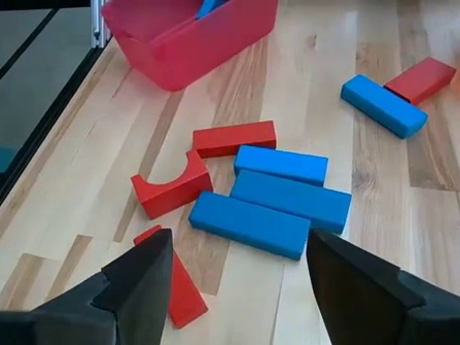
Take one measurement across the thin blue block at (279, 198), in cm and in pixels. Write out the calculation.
Real size ≈ 8.9 cm
Opposite edges: (233, 187), (347, 214)
Apparent size = √((347 - 233)² + (214 - 187)²) = 117 px
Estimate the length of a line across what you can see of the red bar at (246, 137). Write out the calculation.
Real size ≈ 7.4 cm
Opposite edges: (193, 145), (275, 134)
Apparent size = √((275 - 193)² + (145 - 134)²) = 83 px
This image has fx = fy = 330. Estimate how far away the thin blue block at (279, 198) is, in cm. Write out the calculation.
Depth = focal length × real size / apparent size = 330 × 8.9 / 117 = 25.1 cm
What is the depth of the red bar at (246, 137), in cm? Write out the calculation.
Depth = focal length × real size / apparent size = 330 × 7.4 / 83 = 29.4 cm
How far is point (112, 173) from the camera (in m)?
0.323
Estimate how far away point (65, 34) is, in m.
2.139
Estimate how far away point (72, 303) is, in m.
0.061
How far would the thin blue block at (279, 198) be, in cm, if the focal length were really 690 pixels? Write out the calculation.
Depth = focal length × real size / apparent size = 690 × 8.9 / 117 = 52.5 cm
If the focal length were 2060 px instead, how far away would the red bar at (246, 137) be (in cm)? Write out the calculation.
Depth = focal length × real size / apparent size = 2060 × 7.4 / 83 = 183.7 cm
